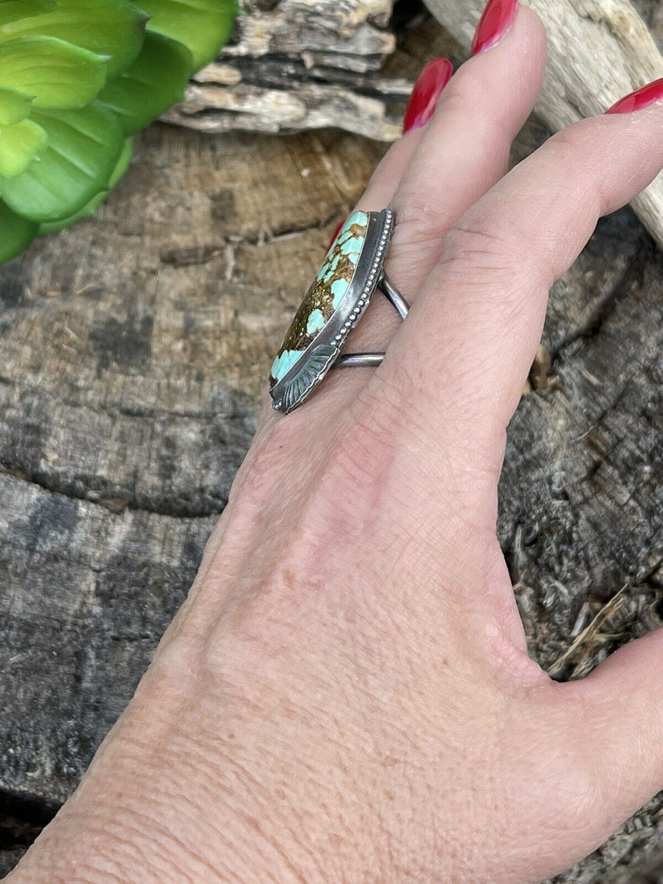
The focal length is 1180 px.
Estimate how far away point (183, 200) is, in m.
0.24
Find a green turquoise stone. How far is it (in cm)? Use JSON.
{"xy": [322, 294], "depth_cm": 18.8}
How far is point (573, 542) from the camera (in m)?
0.20
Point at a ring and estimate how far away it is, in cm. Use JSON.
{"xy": [335, 309], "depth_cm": 18.5}
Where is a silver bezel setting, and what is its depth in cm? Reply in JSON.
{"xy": [338, 318], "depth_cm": 18.5}
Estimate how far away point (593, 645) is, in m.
0.20
